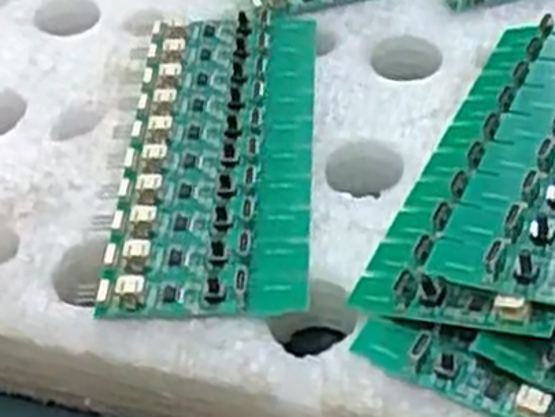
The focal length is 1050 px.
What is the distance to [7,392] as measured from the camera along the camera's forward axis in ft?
1.11

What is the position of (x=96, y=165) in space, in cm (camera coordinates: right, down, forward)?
(-6.1, -1.5, 35.2)

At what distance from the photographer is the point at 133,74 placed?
38.4cm

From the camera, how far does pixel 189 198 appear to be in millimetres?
339

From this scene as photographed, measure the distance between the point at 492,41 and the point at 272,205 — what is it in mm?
111

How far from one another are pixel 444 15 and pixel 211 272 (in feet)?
0.48

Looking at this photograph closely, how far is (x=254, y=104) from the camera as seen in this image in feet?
1.18

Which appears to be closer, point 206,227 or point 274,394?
point 274,394

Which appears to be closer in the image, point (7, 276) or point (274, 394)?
point (274, 394)

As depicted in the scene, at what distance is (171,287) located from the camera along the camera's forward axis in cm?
31.3

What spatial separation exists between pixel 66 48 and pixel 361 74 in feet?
0.38

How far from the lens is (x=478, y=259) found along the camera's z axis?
28.0cm

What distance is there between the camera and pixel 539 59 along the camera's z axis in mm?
341

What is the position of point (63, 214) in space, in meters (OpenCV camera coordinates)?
(-0.069, 0.002, 0.340)

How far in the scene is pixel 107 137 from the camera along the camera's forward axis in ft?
1.18

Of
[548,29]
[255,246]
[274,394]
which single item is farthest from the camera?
[548,29]

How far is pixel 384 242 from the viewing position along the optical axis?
1.047 feet

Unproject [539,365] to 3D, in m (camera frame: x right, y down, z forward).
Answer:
(0.068, 0.041, 0.273)

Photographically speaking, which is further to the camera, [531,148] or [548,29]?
[548,29]

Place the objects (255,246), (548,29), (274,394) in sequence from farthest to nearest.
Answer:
(548,29), (255,246), (274,394)

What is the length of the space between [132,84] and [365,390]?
0.502 feet

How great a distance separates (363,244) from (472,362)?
0.180 ft

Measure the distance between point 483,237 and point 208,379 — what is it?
0.279 feet
